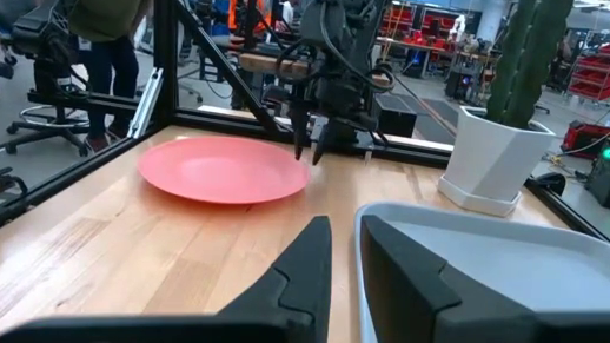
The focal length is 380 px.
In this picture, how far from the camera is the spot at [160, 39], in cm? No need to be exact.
~74 cm

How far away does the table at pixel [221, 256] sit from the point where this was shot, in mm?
~404 mm

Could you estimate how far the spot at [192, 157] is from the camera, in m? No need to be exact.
~0.64 m

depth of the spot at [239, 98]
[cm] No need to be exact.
~78 cm

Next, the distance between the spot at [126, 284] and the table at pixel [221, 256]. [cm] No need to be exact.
~10 cm

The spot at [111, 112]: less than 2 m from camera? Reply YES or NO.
YES

